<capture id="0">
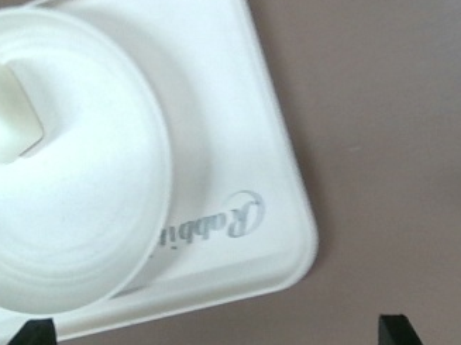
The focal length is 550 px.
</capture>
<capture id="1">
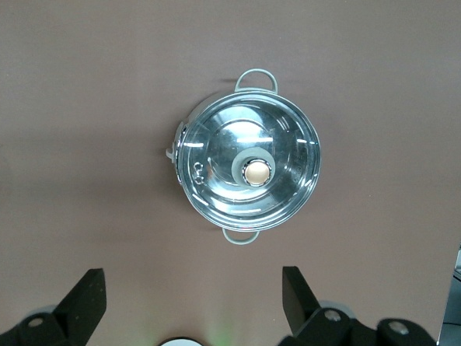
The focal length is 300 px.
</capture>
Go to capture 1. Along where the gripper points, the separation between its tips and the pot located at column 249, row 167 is 0.29 meters.
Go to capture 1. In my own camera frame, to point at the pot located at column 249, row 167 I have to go up.
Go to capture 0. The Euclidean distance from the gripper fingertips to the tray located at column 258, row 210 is 0.17 meters.
